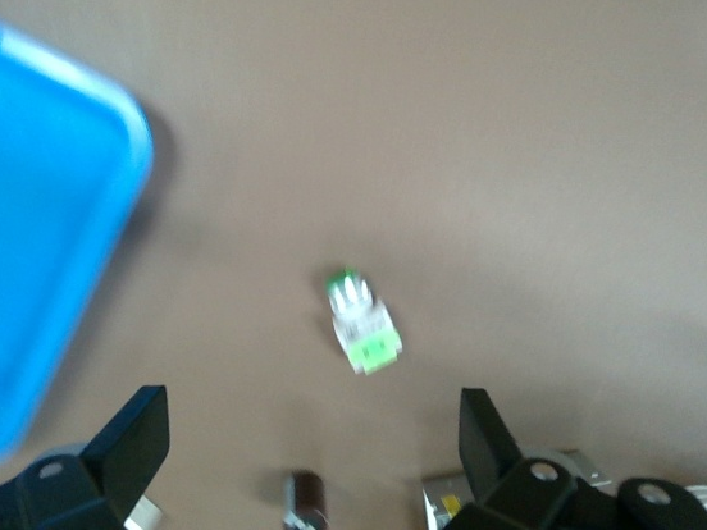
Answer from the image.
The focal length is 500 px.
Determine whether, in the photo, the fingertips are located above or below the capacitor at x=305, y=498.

Above.

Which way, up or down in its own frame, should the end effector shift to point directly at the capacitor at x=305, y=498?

Down.

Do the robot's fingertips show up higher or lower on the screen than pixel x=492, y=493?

Higher.

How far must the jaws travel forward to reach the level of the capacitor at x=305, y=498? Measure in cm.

16.3 centimetres.

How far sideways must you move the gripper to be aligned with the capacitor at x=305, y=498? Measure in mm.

Left 17 millimetres.

